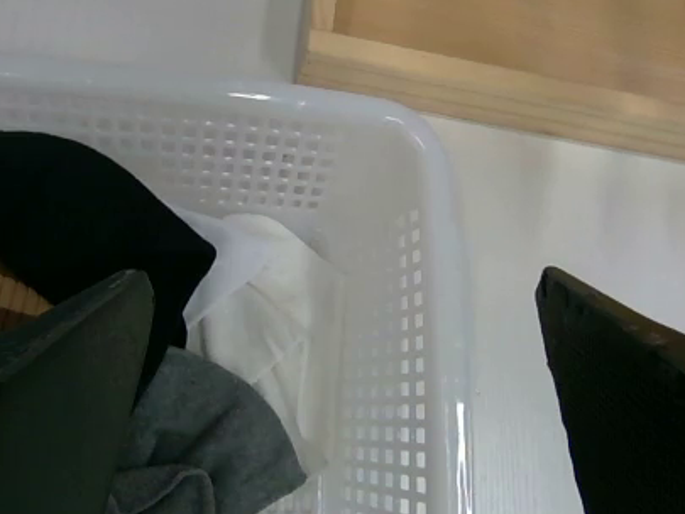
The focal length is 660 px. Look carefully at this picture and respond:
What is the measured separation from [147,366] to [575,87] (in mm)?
305

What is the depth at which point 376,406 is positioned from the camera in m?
0.335

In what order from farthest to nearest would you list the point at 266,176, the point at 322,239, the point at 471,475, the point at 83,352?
the point at 322,239 > the point at 266,176 > the point at 471,475 > the point at 83,352

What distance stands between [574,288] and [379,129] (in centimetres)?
20.9

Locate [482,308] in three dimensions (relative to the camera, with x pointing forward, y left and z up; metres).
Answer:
(0.421, -0.088, -0.032)

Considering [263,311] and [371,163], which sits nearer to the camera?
[371,163]

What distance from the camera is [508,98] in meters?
0.414

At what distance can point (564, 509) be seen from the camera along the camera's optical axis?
403mm

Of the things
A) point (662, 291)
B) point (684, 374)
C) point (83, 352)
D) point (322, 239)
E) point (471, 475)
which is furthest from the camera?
point (662, 291)

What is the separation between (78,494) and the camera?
11.5cm

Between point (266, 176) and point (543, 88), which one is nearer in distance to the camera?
point (266, 176)

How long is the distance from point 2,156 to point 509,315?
0.305 meters

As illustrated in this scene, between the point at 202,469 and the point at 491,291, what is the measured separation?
20.4cm

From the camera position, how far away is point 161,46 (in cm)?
41.4

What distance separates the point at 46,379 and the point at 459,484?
223 millimetres

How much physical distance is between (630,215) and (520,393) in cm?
15.2

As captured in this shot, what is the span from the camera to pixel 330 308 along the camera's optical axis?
38.4cm

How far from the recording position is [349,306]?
0.378 m

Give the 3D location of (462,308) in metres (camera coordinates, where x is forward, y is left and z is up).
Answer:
(0.309, -0.055, -0.023)

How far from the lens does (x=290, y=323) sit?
0.374 meters

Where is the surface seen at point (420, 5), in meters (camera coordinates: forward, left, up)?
(0.458, -0.055, 0.179)

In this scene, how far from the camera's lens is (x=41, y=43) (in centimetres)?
39.7

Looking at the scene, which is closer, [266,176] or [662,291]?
[266,176]
